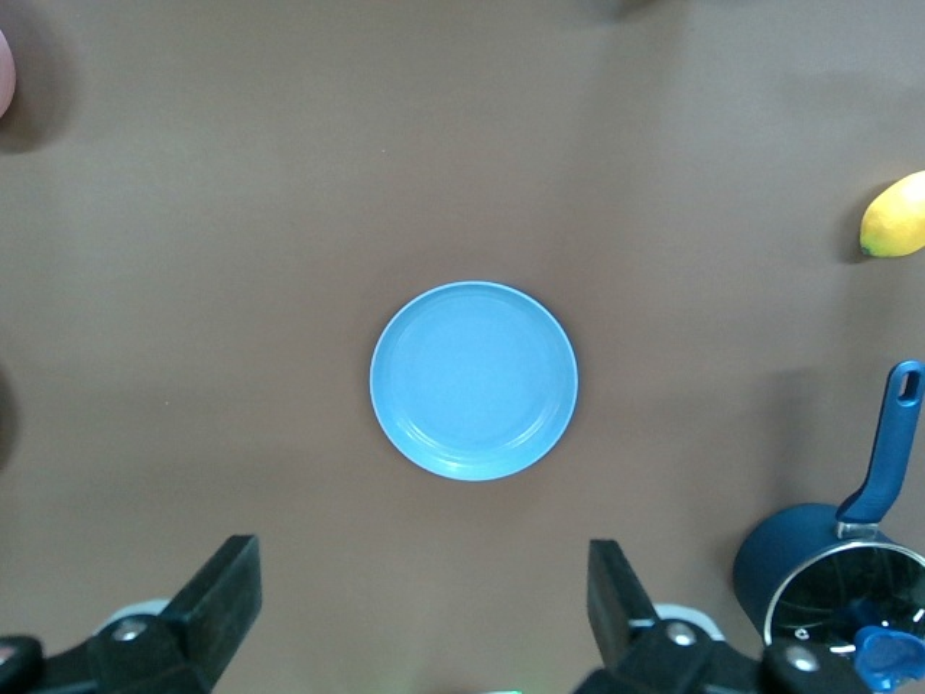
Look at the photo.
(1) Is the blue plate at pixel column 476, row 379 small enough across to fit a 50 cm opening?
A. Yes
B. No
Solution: A
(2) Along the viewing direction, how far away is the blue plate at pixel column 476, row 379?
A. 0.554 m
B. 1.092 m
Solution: A
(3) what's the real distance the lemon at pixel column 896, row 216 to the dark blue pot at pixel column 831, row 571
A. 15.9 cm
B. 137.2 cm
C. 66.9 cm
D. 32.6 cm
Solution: D
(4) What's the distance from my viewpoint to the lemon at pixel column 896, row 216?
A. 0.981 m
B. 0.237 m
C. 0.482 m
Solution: C
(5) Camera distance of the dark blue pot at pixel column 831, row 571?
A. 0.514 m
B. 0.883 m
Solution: A
